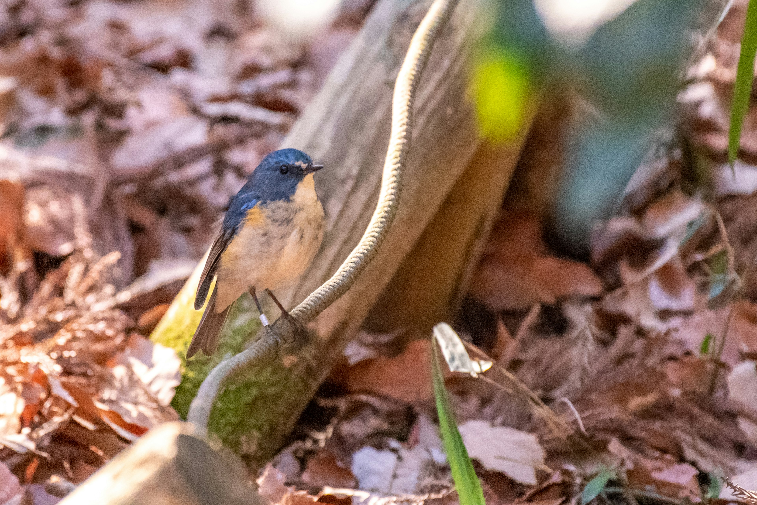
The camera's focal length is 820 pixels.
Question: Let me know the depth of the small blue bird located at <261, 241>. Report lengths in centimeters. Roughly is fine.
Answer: 36 cm

